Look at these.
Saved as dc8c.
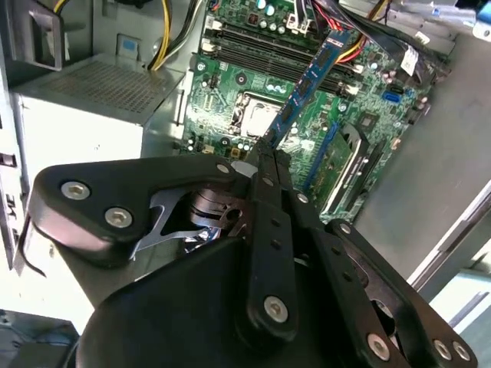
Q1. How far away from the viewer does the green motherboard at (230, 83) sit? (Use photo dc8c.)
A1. 320 mm

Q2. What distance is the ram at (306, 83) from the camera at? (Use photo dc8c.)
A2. 171 mm

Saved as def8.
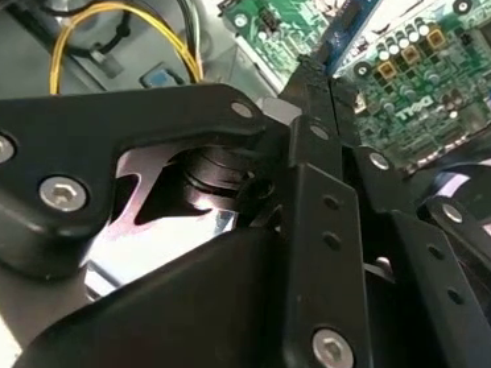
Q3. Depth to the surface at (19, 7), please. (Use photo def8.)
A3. 335 mm

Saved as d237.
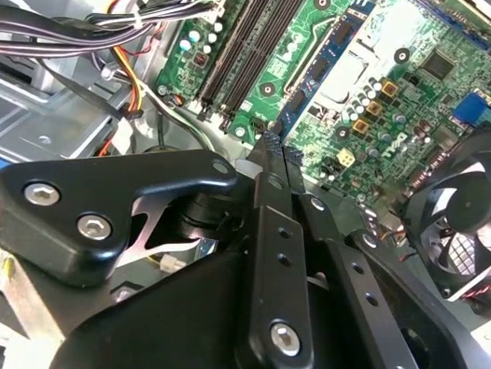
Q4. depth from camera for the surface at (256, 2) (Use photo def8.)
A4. 320 mm

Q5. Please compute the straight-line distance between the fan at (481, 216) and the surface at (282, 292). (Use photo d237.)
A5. 206 mm

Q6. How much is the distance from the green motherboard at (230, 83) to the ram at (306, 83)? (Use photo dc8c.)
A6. 164 mm

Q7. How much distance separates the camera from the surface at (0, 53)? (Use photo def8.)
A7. 342 mm

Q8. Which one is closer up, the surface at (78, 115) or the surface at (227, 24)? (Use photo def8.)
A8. the surface at (78, 115)

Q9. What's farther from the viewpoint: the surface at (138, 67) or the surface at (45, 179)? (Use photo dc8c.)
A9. the surface at (138, 67)

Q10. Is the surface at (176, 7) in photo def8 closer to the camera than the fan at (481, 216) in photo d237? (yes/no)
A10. no

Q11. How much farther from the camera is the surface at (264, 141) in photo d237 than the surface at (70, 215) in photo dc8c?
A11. 92 mm

